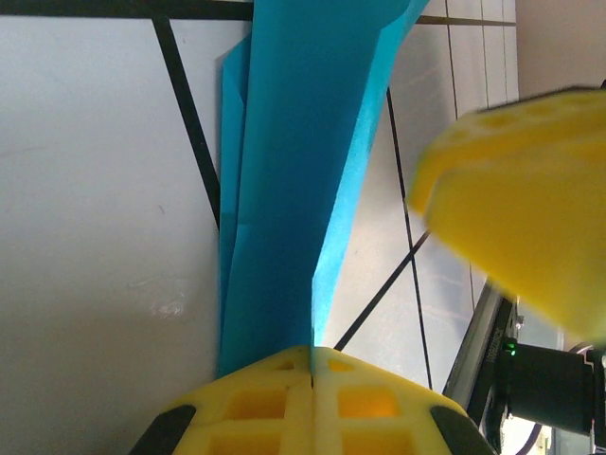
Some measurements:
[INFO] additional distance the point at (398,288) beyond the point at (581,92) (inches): 2.3
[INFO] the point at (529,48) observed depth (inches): 18.5
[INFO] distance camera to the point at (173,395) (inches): 2.9
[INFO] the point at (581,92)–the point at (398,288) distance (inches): 3.7
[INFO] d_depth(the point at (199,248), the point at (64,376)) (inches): 0.8
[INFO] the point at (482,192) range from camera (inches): 2.8
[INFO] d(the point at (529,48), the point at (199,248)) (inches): 21.7
